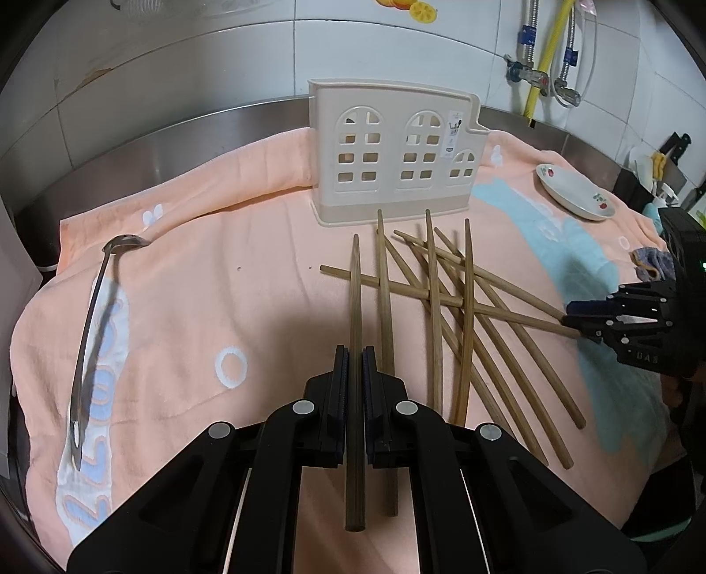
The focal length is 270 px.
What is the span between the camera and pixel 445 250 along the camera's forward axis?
9.82 inches

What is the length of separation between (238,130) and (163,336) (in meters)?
0.24

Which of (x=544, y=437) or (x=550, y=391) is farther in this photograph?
(x=550, y=391)

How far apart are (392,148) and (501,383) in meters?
0.21

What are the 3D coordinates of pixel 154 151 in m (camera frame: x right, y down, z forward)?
(-0.236, -0.158, 0.224)

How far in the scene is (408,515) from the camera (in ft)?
0.35

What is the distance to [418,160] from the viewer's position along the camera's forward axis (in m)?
0.24

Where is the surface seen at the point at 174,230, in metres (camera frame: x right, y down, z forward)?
(-0.194, -0.059, 0.241)

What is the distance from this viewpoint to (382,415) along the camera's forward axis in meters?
0.08

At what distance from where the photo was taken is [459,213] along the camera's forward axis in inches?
12.01

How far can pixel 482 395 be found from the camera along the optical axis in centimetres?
15.5

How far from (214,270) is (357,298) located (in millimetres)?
130

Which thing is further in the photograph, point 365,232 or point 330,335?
point 365,232

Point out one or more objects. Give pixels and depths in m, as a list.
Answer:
- towel (221, 287): 0.206 m

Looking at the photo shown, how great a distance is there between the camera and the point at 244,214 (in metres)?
0.28

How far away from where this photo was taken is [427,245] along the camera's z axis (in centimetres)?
25.5

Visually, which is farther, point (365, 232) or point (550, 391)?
point (365, 232)

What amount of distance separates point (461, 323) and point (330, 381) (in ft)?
0.45
